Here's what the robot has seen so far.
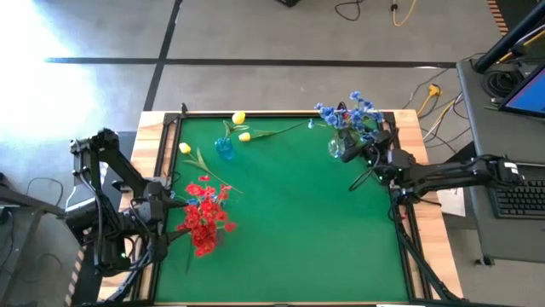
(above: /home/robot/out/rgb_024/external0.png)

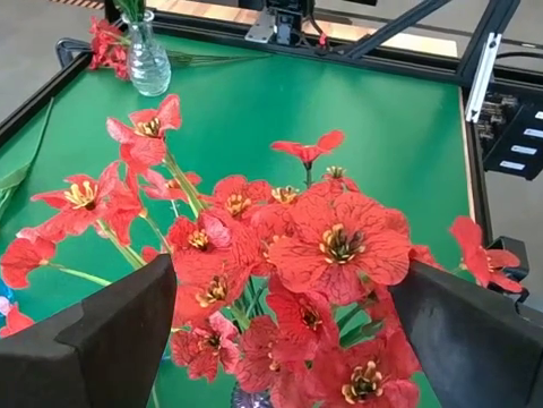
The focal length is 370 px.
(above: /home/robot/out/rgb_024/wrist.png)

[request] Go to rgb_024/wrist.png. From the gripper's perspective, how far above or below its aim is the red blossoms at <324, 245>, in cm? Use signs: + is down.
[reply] -0.9
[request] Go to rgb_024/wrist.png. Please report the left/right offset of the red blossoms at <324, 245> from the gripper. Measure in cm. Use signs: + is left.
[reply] -1.0
